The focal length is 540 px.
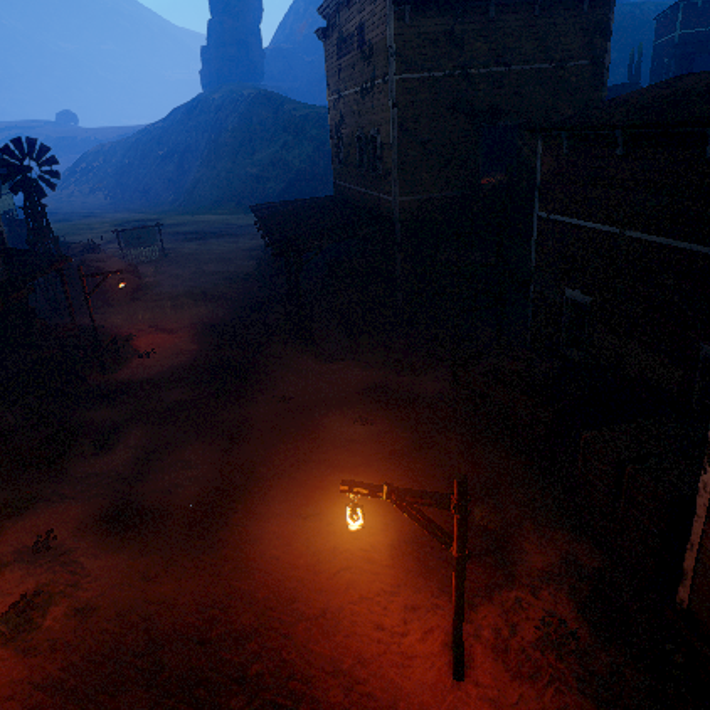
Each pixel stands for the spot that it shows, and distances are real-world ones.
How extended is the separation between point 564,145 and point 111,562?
43.8ft

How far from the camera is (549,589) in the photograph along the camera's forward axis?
954 centimetres

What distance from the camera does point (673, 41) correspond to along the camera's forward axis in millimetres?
42958

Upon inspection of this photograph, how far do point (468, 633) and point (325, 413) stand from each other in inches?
298

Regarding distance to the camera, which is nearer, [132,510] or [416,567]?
[416,567]

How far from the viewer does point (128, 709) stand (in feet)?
25.5

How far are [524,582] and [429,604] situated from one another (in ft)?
5.62

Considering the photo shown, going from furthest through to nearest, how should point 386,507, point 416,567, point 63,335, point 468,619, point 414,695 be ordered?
point 63,335, point 386,507, point 416,567, point 468,619, point 414,695

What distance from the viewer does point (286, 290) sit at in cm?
2387

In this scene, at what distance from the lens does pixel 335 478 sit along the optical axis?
1259 centimetres

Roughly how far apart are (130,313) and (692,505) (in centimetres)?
2330

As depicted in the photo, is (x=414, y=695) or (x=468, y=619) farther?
(x=468, y=619)

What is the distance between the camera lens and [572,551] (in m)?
10.4

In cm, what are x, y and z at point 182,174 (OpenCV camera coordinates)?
(-2394, -2496, 7113)

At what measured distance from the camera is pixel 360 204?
23.7m

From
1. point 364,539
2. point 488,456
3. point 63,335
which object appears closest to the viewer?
point 364,539

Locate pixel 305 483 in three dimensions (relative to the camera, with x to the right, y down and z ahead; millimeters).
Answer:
(-1198, 2918, 12440)

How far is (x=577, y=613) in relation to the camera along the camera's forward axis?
28.6 ft

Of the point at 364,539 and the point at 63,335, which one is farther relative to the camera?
the point at 63,335

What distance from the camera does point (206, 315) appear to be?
24258 mm

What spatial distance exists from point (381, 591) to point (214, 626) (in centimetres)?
286

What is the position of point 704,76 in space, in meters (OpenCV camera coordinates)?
(6.97, -5.64, 11.18)

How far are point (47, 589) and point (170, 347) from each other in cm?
1207
